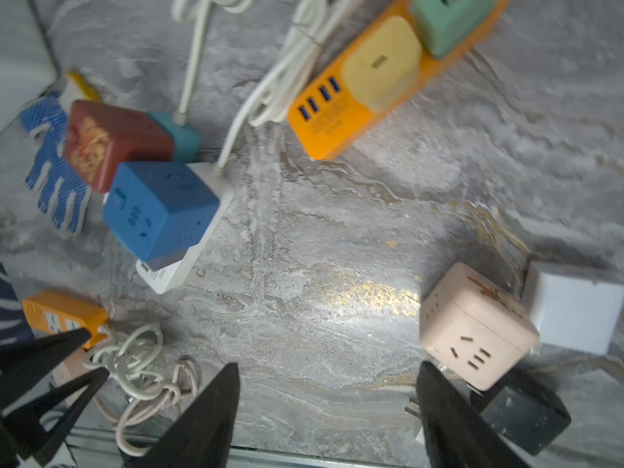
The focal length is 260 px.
### Relative to the gripper's fingertips, which is closer, the cream cube socket at column 478, row 334 or the orange power strip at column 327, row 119?
The cream cube socket.

### Would the blue cube socket at column 161, row 207 need to move right or left in this photo to end up aligned with the gripper?
Right.

### robot gripper, avoid the blue cube socket at column 161, row 207: which vertical image direction?
Down.

